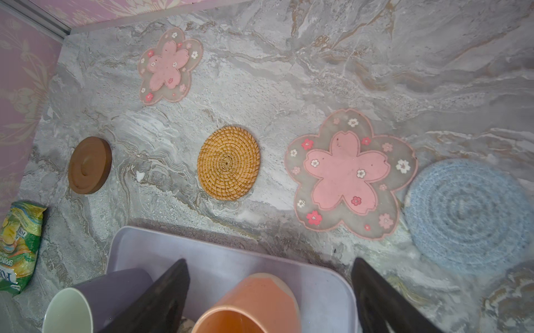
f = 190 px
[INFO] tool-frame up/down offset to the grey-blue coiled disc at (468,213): Down by 4.2 cm.
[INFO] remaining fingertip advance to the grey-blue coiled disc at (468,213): 9.1 cm.
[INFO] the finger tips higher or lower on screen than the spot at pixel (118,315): Higher.
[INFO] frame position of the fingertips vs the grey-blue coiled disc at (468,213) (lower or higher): Lower.
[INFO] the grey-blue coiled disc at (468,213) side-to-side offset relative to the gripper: Right by 20.7 cm.
